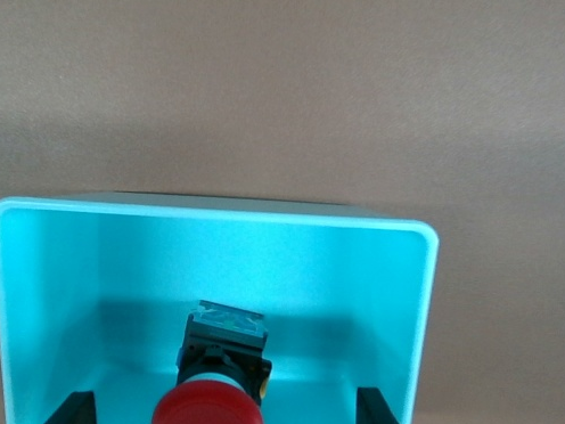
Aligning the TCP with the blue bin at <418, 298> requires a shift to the right.
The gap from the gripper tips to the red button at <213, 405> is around 2.3 centimetres.
